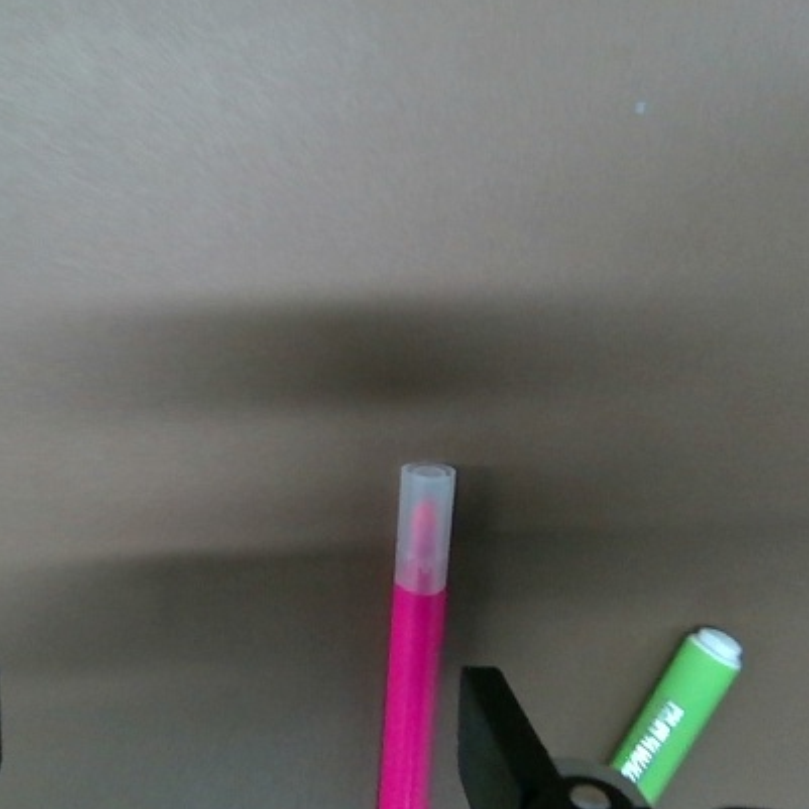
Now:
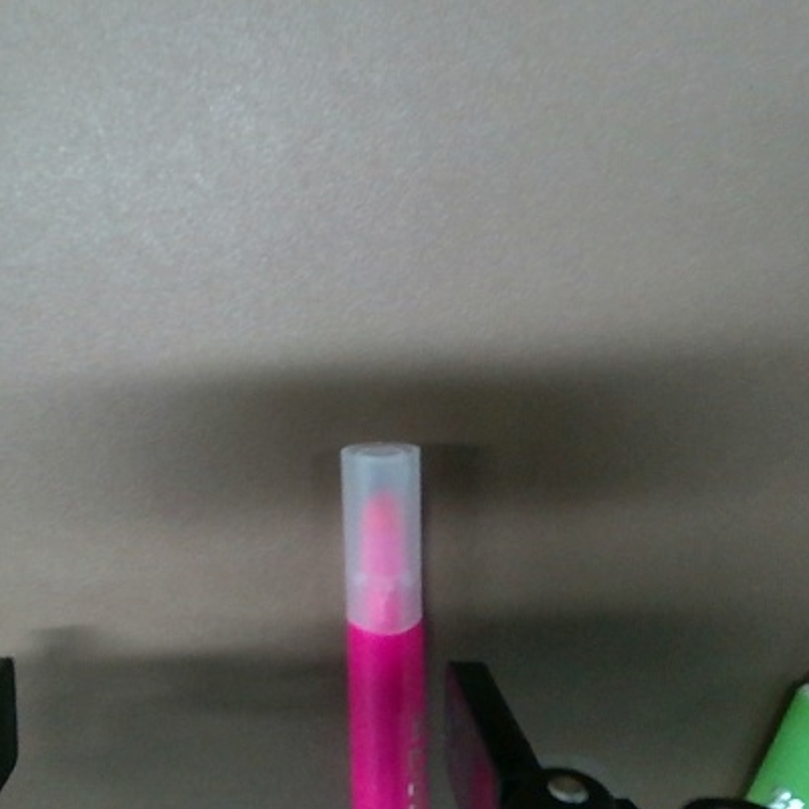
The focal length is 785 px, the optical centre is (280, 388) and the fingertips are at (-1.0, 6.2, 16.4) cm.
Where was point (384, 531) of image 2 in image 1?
[428, 526]
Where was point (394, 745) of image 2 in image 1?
[421, 684]
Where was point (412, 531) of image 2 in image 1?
[447, 526]
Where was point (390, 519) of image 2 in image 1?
[433, 519]
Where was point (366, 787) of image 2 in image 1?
[398, 730]
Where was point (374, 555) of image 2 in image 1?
[419, 542]
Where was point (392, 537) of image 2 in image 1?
[434, 531]
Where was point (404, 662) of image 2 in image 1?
[433, 614]
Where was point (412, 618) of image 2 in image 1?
[442, 583]
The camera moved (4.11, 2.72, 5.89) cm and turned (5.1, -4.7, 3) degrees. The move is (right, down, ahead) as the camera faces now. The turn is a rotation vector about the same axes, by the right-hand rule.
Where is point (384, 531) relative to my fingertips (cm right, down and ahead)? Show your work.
Match in image 1: (428, 526)
Lens distortion: small
Corrected for the turn = (428, 526) rotated by (-5.1, 4.7, -3) degrees = (509, 593)
Parallax in x = 509 - 384 = 125 px
Pixels from centre = 509 - 280 = 229 px
Depth = (focal length × move right - pixels from centre × move ahead) / parallax = (785 × 4.11 - 229 × 5.89) / 125 = (3226.35 - 1348.81) / 125 = 1877.54 / 125 = 15.0 cm
Right of the camera = (x - centre x) × depth / focal length = (384 - 280) × 15.0 / 785 = 2.0 cm
Down from the camera = (y - centre y) × depth / focal length = (531 - 388) × 15.0 / 785 = 2.7 cm
Offset = (right, down, depth) - fingertips = (2.0, 2.7, 15.0) - (-1.0, 6.2, 16.4) = (3.0, -3.5, -1.4) cm
Would the fingertips close on that exact spot? no
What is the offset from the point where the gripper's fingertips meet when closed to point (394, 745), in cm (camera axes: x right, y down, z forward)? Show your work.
Match in image 1: (421, 684)
Lens distortion: small
Corrected for the turn = (421, 684) rotated by (-5.1, 4.7, -3) degrees = (514, 764)
Parallax in x = 514 - 394 = 120 px
Pixels from centre = 514 - 280 = 234 px
Depth = (focal length × move right - pixels from centre × move ahead) / parallax = (785 × 4.11 - 234 × 5.89) / 120 = (3226.35 - 1378.26) / 120 = 1848.09 / 120 = 15.4 cm
Right of the camera = (x - centre x) × depth / focal length = (394 - 280) × 15.4 / 785 = 2.2 cm
Down from the camera = (y - centre y) × depth / focal length = (745 - 388) × 15.4 / 785 = 7.0 cm
Offset = (right, down, depth) - fingertips = (2.2, 7.0, 15.4) - (-1.0, 6.2, 16.4) = (3.2, 0.8, -1.0) cm
Would the fingertips close on that exact spot? maybe
